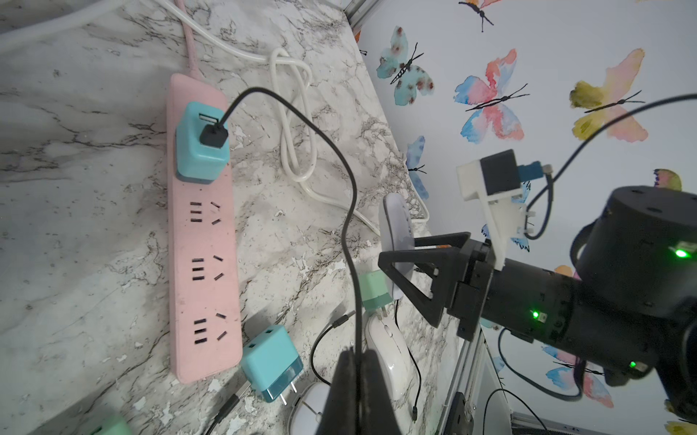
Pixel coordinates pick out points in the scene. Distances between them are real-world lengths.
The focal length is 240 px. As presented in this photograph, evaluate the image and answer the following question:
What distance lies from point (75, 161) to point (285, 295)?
0.192 metres

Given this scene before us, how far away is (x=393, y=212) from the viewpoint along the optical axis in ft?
0.836

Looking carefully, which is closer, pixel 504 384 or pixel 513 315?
pixel 513 315

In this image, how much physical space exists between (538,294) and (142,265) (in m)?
0.300

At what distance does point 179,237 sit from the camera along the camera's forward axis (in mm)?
181

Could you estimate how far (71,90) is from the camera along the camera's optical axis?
0.581 ft

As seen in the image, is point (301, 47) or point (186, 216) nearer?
point (186, 216)

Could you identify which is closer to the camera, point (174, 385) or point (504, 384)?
point (174, 385)

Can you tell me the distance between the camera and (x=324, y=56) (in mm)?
419

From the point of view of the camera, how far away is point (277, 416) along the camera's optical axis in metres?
0.229

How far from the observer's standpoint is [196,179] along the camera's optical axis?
188mm

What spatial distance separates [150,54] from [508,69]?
1.755 ft

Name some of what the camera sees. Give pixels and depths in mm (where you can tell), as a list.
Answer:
- teal charger (200, 148): 163 mm
- pink power strip (203, 271): 188 mm
- black cable (350, 210)

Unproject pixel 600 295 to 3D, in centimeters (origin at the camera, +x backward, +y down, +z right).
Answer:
(-15.9, 4.5, 16.2)

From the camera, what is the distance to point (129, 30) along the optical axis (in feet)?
0.698

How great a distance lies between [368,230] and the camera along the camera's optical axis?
1.292 ft

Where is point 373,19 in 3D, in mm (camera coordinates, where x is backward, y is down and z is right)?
(-556, -433, 50)

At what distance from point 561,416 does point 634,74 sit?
695 millimetres
